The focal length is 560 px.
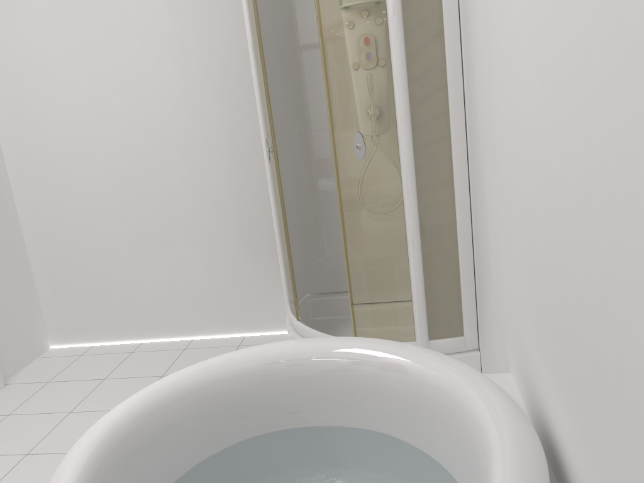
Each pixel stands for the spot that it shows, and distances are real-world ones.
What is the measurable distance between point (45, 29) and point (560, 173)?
10.1ft

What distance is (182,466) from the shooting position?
4.59ft

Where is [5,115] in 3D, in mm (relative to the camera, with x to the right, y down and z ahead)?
(-1830, -730, 3229)

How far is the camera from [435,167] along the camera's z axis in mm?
2122

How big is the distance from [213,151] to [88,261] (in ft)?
3.47

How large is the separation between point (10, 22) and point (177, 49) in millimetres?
968

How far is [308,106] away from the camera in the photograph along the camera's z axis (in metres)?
2.98

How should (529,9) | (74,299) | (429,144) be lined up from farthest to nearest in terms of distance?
1. (74,299)
2. (429,144)
3. (529,9)

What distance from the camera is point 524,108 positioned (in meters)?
1.14

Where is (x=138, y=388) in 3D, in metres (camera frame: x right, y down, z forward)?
(-0.94, 0.75, 2.87)

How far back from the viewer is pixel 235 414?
149 centimetres

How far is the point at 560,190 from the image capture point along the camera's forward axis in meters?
0.93

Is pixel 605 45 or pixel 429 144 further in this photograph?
pixel 429 144

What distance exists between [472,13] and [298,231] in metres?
1.69

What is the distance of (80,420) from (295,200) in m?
1.53

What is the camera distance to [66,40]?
3.08 m

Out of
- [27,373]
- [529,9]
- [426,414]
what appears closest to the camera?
[529,9]

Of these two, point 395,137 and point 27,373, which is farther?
point 27,373

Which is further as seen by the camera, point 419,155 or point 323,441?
point 419,155

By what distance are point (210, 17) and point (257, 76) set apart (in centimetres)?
65

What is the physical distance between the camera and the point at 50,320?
353 centimetres

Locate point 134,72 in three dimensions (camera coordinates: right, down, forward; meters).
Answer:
(-1.03, -0.93, 3.07)

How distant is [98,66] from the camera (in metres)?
3.09
